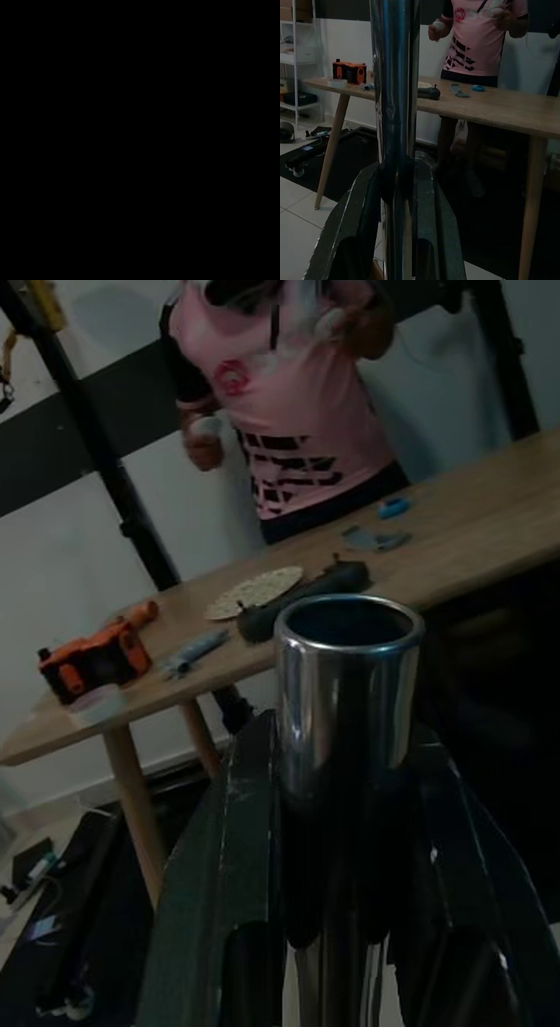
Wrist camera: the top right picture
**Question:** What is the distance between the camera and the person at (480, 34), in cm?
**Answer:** 116 cm

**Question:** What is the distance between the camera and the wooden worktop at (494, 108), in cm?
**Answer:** 85 cm

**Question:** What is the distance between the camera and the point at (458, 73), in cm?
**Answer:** 128 cm

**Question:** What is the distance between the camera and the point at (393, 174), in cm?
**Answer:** 10 cm

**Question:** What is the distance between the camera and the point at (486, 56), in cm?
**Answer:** 120 cm

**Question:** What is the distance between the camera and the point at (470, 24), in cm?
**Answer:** 117 cm

